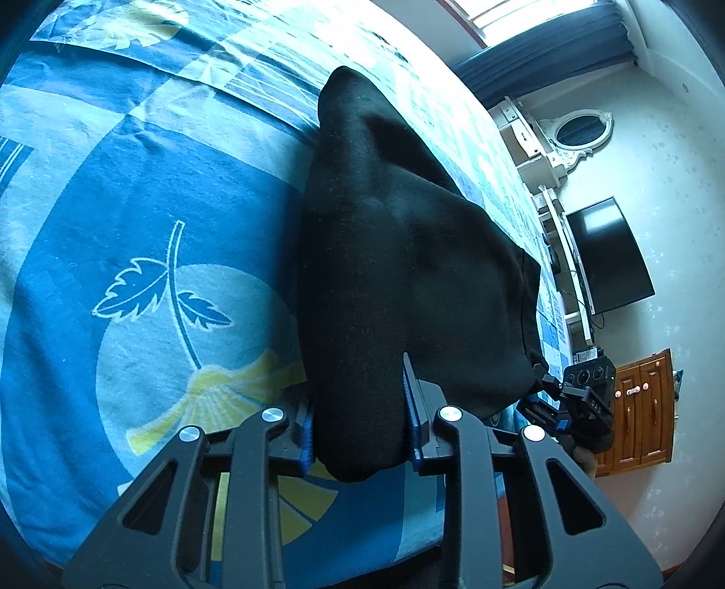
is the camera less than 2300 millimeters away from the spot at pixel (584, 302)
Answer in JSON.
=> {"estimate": true}
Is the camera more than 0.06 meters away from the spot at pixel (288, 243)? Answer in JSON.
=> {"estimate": true}
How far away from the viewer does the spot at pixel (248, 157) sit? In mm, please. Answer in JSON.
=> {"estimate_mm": 135}
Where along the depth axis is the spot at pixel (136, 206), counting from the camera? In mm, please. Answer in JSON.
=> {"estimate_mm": 87}
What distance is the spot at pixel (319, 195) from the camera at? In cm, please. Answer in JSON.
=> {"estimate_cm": 11.7}
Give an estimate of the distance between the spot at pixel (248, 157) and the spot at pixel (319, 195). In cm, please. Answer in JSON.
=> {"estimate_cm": 5.9}
